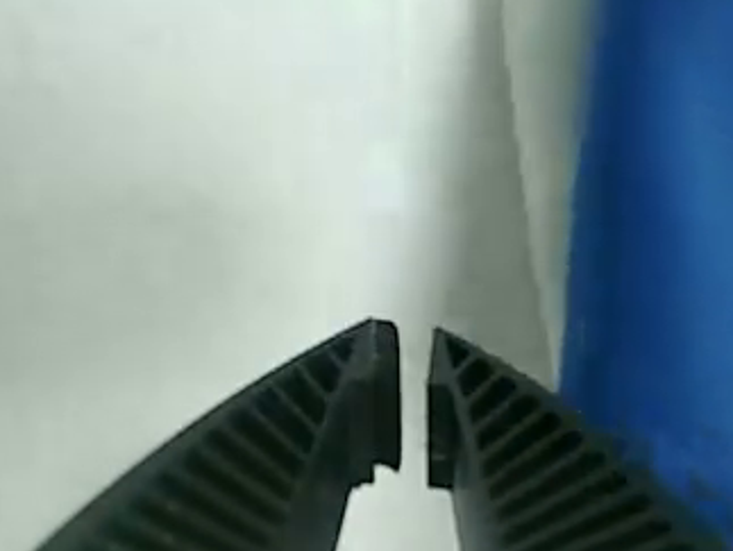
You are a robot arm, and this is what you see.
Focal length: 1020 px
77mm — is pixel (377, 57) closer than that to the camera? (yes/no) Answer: No.
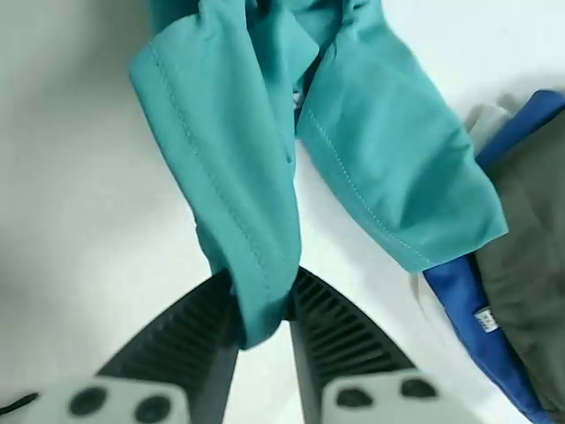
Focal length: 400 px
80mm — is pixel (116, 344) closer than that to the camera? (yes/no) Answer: No.
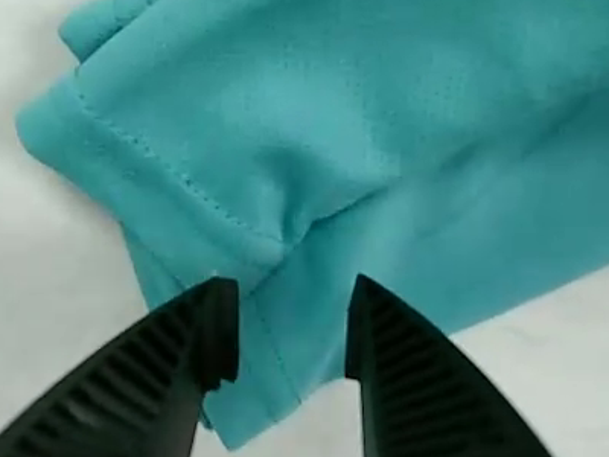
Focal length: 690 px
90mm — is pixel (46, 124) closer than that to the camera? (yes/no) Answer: No.
